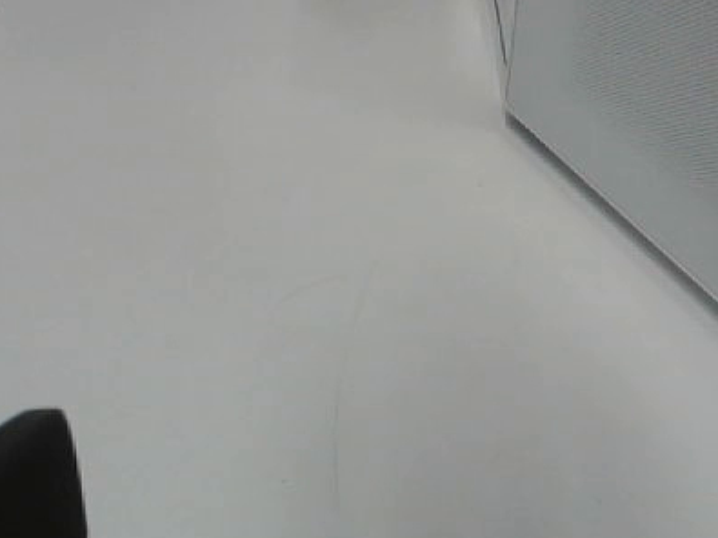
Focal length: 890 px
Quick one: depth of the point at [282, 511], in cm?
38.4 cm.
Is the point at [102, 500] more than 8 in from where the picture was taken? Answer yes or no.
Yes.
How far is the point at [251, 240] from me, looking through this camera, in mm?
484 mm.
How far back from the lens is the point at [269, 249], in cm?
47.8 cm.
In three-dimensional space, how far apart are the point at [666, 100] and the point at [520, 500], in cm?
19.2 cm.
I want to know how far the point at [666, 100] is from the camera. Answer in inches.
16.0 in.
